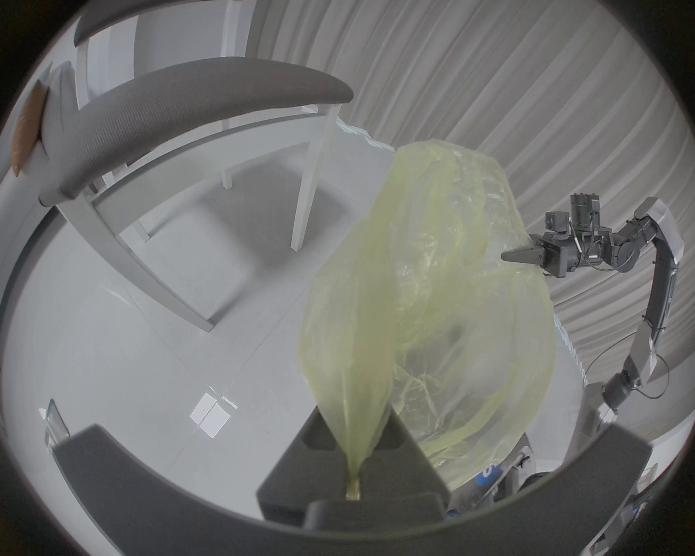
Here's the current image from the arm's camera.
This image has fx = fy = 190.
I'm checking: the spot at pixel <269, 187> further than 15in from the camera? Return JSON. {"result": true}
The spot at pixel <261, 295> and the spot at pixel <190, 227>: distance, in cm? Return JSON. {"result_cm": 33.6}
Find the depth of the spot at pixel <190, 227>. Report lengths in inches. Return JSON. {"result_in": 18.5}
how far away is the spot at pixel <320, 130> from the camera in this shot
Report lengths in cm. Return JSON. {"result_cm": 25.1}
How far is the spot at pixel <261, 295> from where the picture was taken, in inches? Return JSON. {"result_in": 18.6}
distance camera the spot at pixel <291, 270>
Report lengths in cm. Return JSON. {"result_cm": 53.3}
